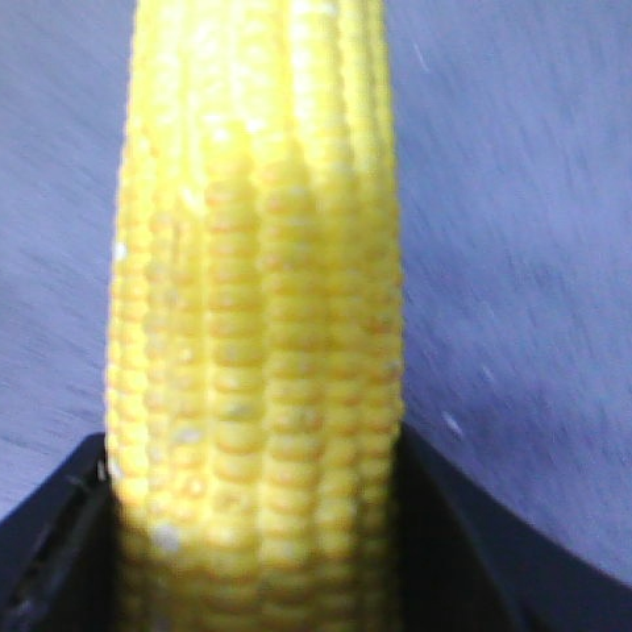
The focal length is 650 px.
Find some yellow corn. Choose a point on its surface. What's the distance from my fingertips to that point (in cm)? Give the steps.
Where the fingertips would meet: at (253, 478), depth ~ 11.7 cm
Yellow corn: at (254, 362), depth ~ 8.4 cm
Forward = object depth - fingertip depth = 8.4 - 11.7 = -3.3 cm
Right of the fingertips ~ -0.1 cm
Down from the fingertips ~ -2.4 cm
Straight-line distance = sqrt(forward**2 + right**2 + down**2) = sqrt((-3.3)**2 + (-0.1)**2 + (-2.4)**2) = 4.1 cm
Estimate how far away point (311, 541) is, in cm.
8.2
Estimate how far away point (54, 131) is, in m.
0.294
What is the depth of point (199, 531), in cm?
8.2
